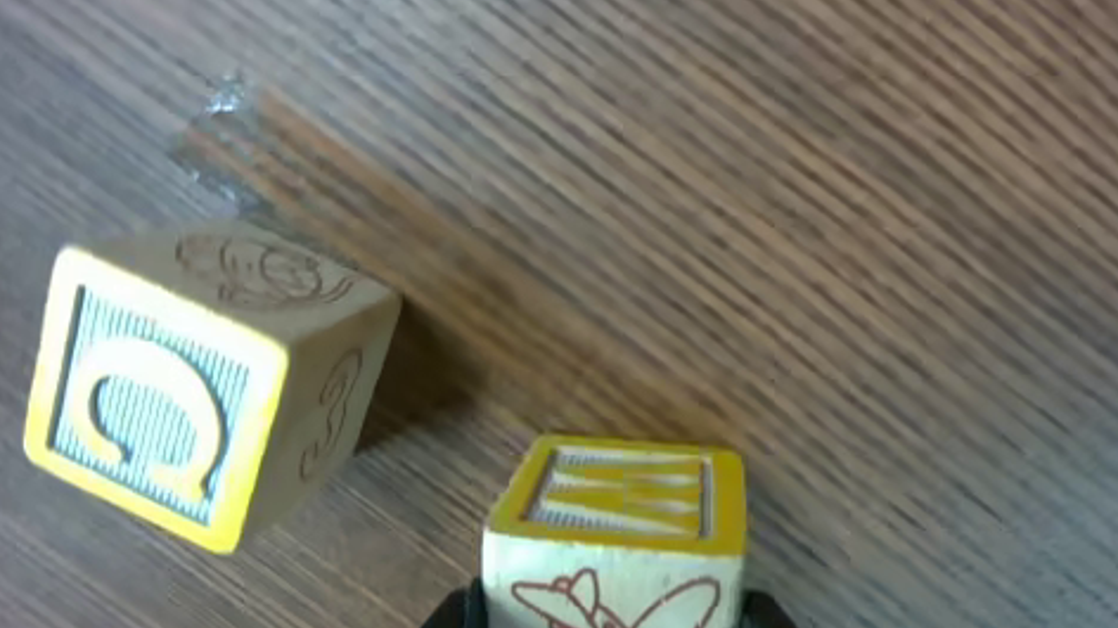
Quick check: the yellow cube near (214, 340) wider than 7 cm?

nope

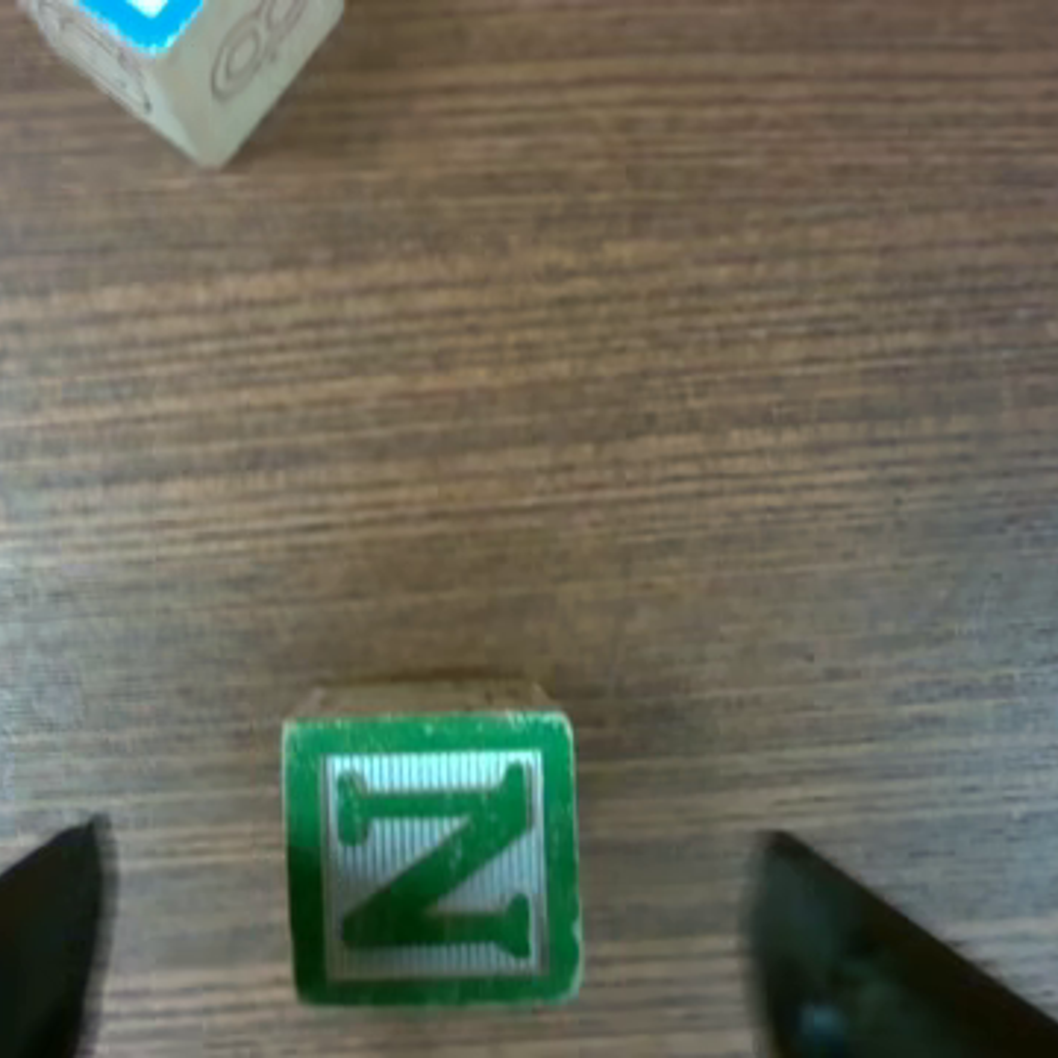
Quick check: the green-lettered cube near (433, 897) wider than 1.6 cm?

yep

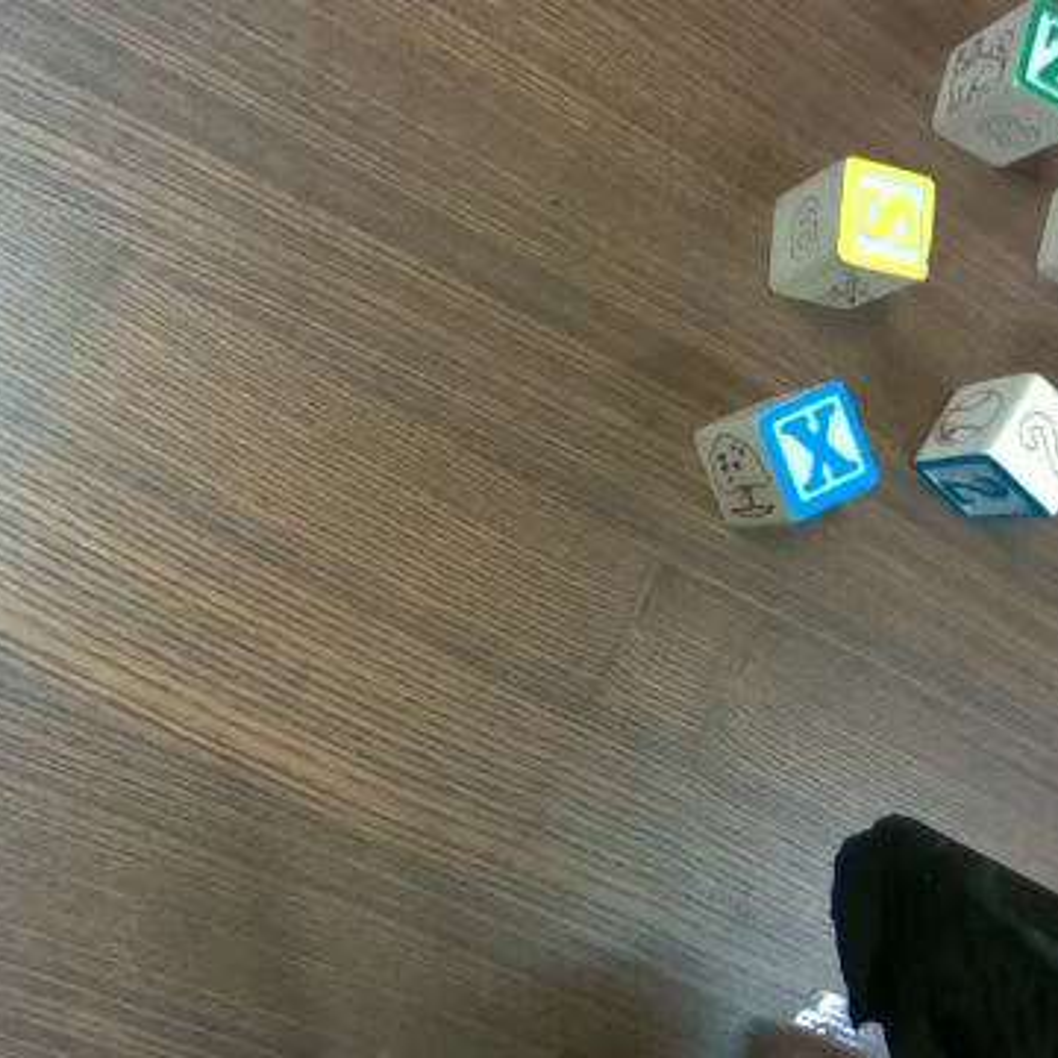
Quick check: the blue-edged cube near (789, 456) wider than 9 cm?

nope

